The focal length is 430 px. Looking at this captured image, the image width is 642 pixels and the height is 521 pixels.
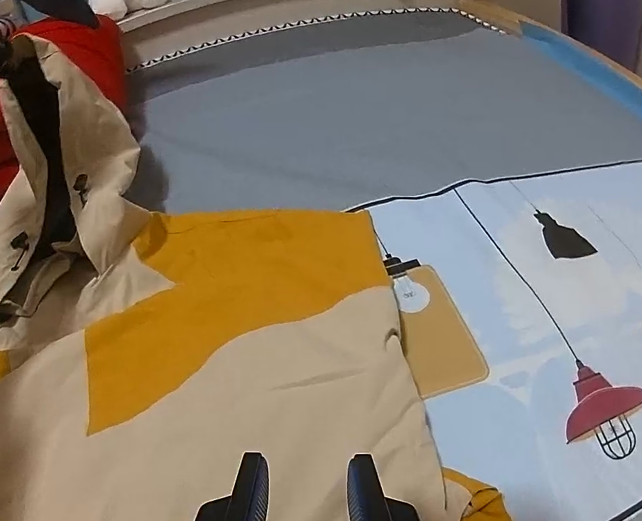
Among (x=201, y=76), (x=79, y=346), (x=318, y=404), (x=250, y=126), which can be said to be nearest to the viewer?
(x=318, y=404)

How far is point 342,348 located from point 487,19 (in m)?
0.964

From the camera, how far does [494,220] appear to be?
373mm

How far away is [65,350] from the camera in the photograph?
0.293 meters

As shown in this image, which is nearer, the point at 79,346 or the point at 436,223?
the point at 79,346

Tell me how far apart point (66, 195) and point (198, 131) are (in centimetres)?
23.8

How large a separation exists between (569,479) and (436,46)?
770 mm

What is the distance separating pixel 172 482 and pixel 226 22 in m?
0.993

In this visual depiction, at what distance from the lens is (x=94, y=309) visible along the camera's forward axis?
32.6 cm

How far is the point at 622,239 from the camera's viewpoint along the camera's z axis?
34.3 centimetres

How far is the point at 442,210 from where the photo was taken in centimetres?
38.9

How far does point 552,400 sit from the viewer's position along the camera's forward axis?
0.808 feet

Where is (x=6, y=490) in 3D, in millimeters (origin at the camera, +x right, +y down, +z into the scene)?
(-234, 155, 219)

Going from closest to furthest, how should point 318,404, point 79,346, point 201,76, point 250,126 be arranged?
point 318,404 → point 79,346 → point 250,126 → point 201,76

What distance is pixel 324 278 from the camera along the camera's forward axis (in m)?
0.318

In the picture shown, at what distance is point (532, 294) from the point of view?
0.310 m

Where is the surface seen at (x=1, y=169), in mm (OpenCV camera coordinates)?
(-454, -161, 491)

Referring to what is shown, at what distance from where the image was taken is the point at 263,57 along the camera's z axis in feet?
2.574

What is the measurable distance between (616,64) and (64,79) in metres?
0.834

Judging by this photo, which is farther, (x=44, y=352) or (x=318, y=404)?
(x=44, y=352)

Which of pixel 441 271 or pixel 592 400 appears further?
pixel 441 271

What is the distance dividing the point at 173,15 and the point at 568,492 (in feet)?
3.574

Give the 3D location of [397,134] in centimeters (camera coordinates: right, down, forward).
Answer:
(9.1, -15.5, 49.7)
